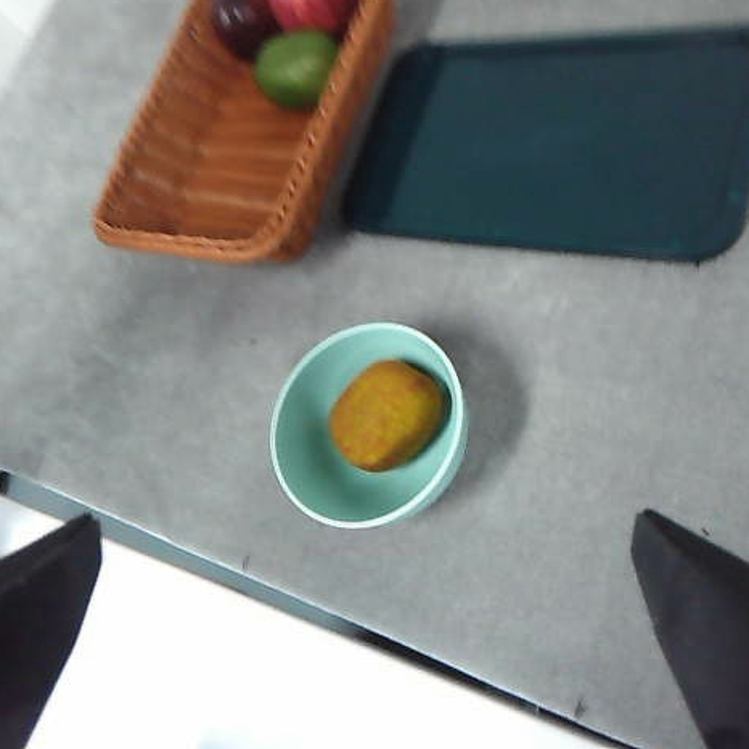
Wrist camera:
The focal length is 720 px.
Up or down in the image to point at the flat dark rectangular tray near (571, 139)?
up
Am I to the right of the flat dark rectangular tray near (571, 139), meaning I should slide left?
No
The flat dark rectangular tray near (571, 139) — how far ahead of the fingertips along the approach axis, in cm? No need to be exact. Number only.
39
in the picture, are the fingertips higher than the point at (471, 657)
Yes
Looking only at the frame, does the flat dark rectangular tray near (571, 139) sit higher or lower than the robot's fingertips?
Higher
